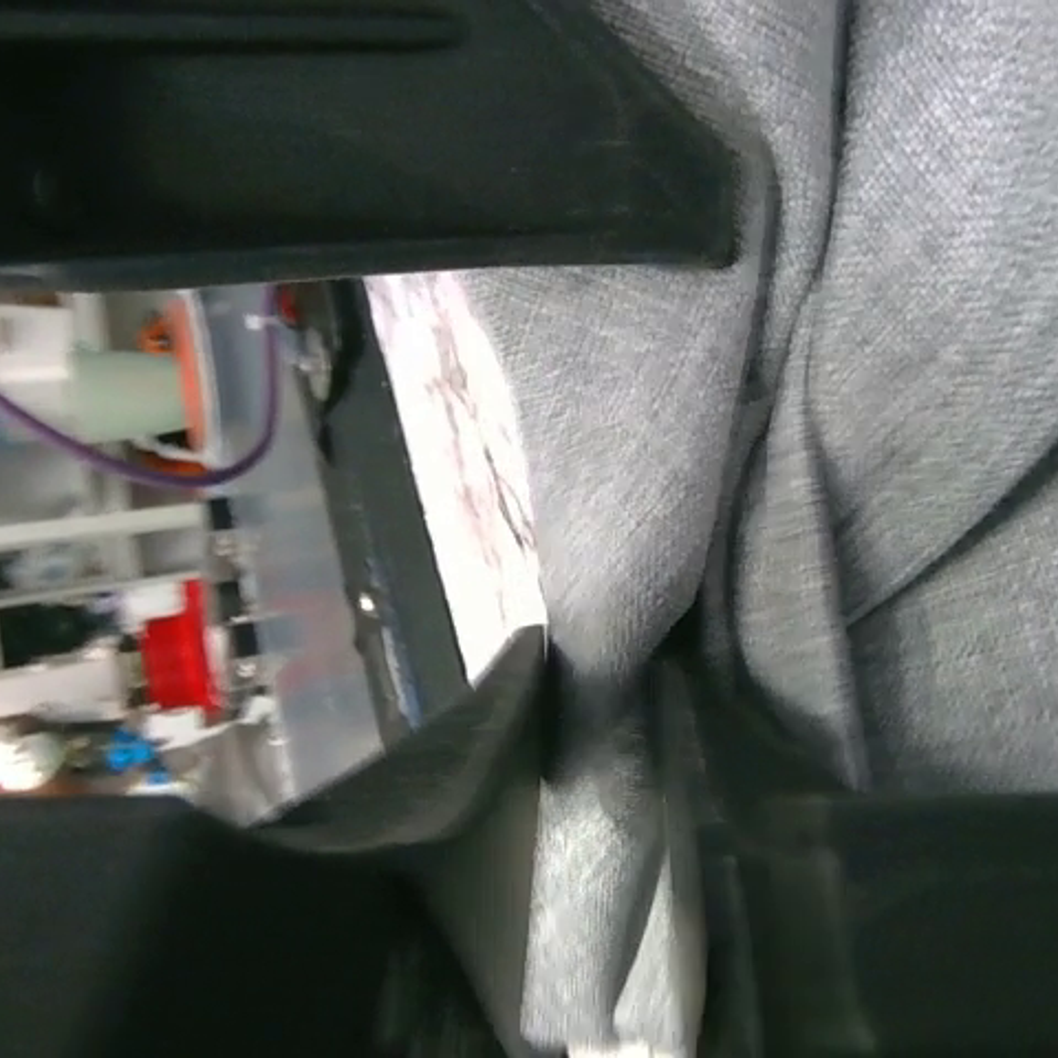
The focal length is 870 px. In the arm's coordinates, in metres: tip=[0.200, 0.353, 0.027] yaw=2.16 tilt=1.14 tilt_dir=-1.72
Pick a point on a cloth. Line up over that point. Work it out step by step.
Cloth: pixel (979, 463)
Going straight down, the gripper lands at: (690, 629)
Gap right in the image ≈ 0.064 m
Gap up in the image ≈ 0.038 m
Image right, in the arm's axes = (cos(yaw), sin(yaw)) = (cos(2.16), sin(2.16)) = (-0.556, 0.831)
Image up, in the arm's axes = (-sin(yaw), cos(yaw)) = (-0.831, -0.556)
Move = gap right × image right + gap up × image up = 0.064 × (-0.556, 0.831) + 0.038 × (-0.831, -0.556) = (-0.067, 0.032) m
New position = tip + move = (0.200, 0.353) + (-0.067, 0.032) = (0.133, 0.385) m
Distance to move = √((-0.067)² + 0.032²) = 0.074 m
Lined up already (within 0.02 m)? 0.074 ≥ 0.02, so no
